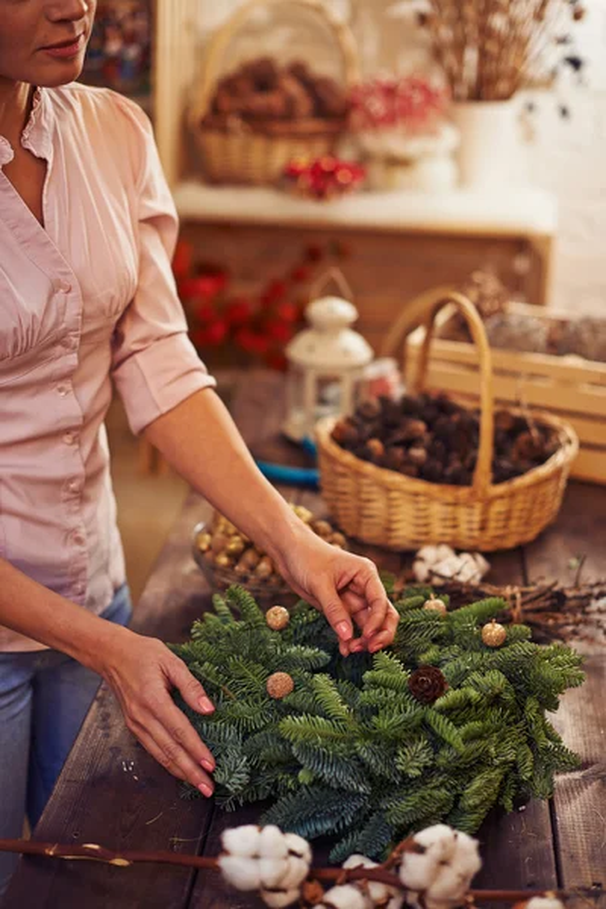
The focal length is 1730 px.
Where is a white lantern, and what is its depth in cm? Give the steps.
Location: (324, 367)
Edges: (302, 440), (343, 282)
Span in the image = √((343 − 302)² + (440 − 282)²) = 163 px
Real span ≈ 23.6 cm
Distance = focal length × real span / span in the image = 1730 × 23.6 / 163 = 250.5 cm
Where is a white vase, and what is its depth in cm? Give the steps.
Location: (488, 143)
Edges: (487, 102), (491, 187)
Span in the image = √((491 − 487)² + (187 − 102)²) = 85 px
Real span ≈ 18.4 cm
Distance = focal length × real span / span in the image = 1730 × 18.4 / 85 = 374.5 cm
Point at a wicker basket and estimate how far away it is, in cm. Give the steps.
Location: (444, 503)
Edges: (329, 503), (577, 449)
Span in the image = √((577 − 329)² + (503 − 449)²) = 254 px
Real span ≈ 32.1 cm
Distance = focal length × real span / span in the image = 1730 × 32.1 / 254 = 218.6 cm
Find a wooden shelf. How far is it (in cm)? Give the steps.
Location: (376, 211)
Edges: (176, 202), (555, 217)
Span in the image = √((555 − 176)² + (217 − 202)²) = 379 px
Real span ≈ 78.0 cm
Distance = focal length × real span / span in the image = 1730 × 78.0 / 379 = 356.0 cm
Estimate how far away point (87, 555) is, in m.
2.00
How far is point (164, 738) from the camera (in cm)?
174.0
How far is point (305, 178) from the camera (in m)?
3.60
